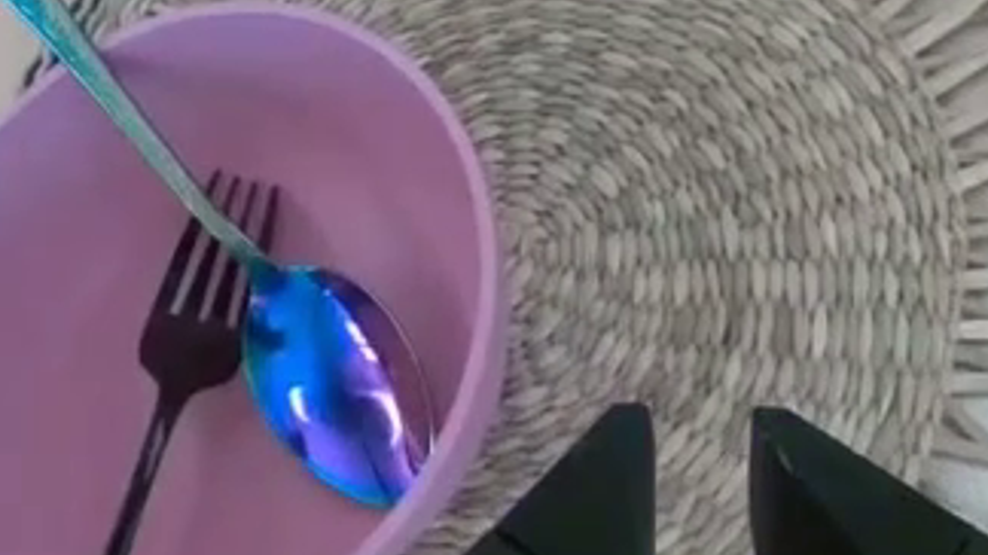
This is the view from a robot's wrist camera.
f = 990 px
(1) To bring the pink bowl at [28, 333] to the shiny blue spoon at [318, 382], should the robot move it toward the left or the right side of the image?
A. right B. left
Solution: A. right
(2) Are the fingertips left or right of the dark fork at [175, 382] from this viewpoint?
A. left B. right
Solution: B. right
